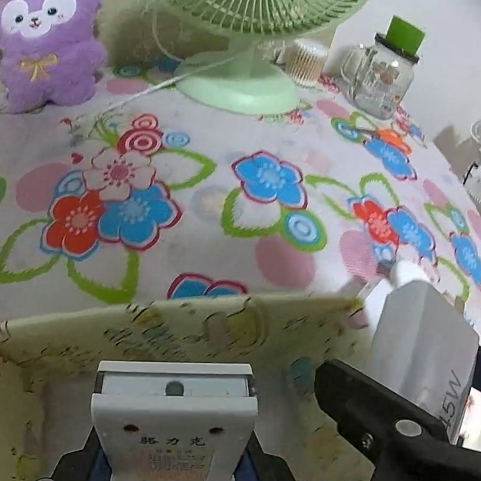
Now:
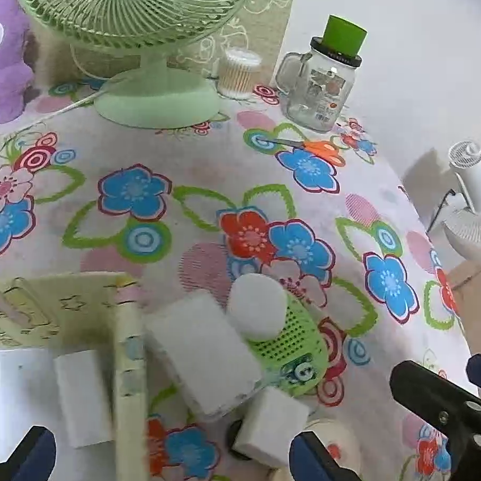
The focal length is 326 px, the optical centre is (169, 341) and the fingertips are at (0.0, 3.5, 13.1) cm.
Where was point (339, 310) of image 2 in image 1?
[448, 285]
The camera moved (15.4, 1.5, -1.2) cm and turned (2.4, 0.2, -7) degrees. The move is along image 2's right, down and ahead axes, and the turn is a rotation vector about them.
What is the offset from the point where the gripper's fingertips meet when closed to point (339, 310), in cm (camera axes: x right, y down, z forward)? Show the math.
Same point in image 1: (448, 285)
Lens distortion: too large to triangulate
Estimated depth ≈ 27.4 cm
Right of the camera ≈ 15.9 cm
Down from the camera ≈ -2.9 cm
From the fingertips = (right, down, depth) - fingertips = (15.9, -2.9, 27.4) - (0.0, 3.5, 13.1) = (15.9, -6.4, 14.3) cm
If I closed now, would that point be between the fingertips? no
